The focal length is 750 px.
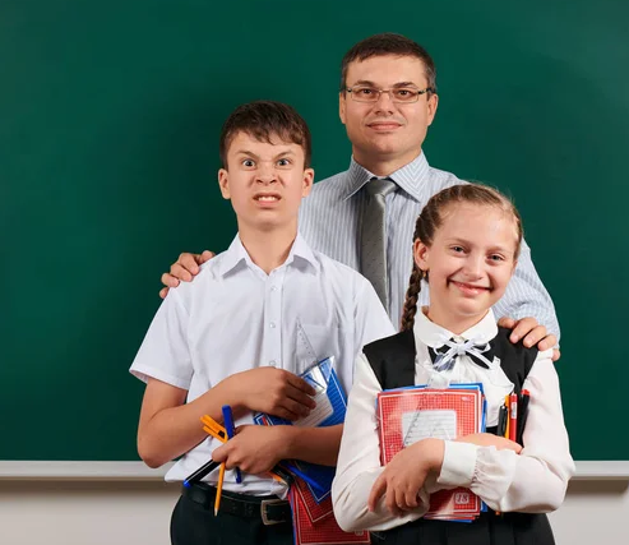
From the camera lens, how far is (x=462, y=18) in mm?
2049

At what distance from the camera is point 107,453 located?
2030mm

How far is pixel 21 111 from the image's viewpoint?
2035 mm

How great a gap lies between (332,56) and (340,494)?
1.27 meters

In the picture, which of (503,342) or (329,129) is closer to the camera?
(503,342)

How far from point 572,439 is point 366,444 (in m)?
1.05

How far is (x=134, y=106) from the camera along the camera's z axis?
204cm

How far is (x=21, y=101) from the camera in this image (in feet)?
6.68

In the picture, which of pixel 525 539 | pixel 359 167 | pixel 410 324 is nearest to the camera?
pixel 525 539

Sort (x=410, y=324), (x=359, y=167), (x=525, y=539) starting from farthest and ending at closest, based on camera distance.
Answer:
(x=359, y=167) > (x=410, y=324) > (x=525, y=539)

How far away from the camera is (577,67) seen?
206cm

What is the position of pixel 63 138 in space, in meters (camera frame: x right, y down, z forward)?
(-0.69, -0.37, 2.04)

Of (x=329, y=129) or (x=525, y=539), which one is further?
(x=329, y=129)

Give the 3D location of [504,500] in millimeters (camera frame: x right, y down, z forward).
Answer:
(291, 350, 1135)

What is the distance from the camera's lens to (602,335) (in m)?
2.04

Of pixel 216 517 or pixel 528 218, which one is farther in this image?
pixel 528 218

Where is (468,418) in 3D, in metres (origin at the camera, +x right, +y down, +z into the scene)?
(0.25, 0.23, 1.18)

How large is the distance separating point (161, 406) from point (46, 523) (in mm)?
837

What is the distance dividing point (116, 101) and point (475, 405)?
1350mm

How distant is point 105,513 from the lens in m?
2.08

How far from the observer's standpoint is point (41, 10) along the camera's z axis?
80.3 inches

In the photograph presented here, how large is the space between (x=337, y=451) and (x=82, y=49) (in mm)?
1327

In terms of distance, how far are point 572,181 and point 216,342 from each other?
1117 mm
